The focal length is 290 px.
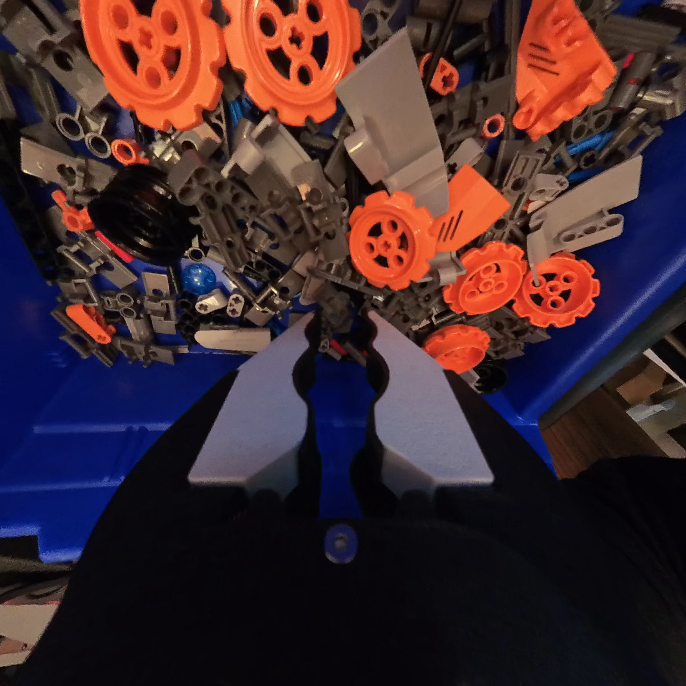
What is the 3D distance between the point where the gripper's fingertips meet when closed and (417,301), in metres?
0.040

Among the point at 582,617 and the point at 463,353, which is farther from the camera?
the point at 463,353

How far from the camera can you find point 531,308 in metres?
0.150

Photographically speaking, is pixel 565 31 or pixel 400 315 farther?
pixel 400 315

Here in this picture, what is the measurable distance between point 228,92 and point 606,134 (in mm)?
153

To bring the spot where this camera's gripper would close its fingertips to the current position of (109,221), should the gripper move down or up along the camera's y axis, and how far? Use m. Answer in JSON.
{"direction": "up", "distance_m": 0.029}

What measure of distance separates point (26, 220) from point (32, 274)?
2.4 centimetres

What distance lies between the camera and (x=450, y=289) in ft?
0.470

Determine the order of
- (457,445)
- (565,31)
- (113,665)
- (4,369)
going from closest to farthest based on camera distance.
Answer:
(113,665) → (457,445) → (565,31) → (4,369)

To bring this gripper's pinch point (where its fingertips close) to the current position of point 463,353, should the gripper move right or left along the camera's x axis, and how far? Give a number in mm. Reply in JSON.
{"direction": "right", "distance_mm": 68}

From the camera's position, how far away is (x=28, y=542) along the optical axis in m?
0.223

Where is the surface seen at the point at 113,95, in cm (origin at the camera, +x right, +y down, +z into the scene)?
(-7.0, -7.5, 8.8)

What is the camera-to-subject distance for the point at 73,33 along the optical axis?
0.266 feet

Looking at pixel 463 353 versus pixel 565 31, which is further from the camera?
pixel 463 353

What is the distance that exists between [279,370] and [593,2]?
0.157 meters

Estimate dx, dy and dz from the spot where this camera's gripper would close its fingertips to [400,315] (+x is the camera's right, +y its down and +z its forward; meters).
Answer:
(0.033, 0.000, 0.012)

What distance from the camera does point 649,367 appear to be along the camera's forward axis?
4.719 ft

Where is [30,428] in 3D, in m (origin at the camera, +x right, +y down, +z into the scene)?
(-0.142, 0.039, 0.131)

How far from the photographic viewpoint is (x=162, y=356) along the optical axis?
0.162 m

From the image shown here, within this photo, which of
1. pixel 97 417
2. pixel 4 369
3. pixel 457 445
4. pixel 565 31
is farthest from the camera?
pixel 97 417

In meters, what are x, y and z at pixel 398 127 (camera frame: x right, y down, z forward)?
(0.020, -0.076, 0.102)

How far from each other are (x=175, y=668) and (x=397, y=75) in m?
0.139

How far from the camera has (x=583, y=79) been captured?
99 mm

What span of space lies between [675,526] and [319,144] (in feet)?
1.104

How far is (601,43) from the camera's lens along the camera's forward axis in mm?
102

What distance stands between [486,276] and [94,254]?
7.08 inches

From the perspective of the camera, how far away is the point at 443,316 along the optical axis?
16.2 centimetres
